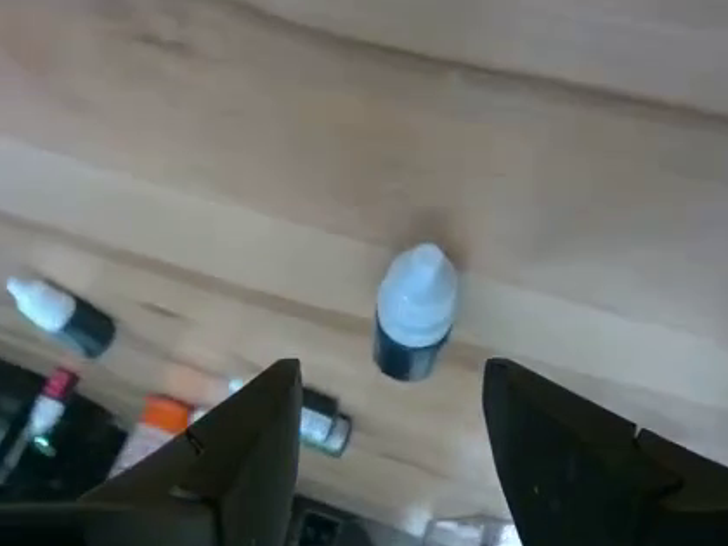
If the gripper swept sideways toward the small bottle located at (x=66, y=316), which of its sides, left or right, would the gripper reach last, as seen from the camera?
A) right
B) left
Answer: B
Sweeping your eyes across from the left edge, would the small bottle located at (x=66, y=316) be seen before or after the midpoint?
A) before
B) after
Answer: A
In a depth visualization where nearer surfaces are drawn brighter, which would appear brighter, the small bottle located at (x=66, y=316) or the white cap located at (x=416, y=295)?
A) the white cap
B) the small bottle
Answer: A
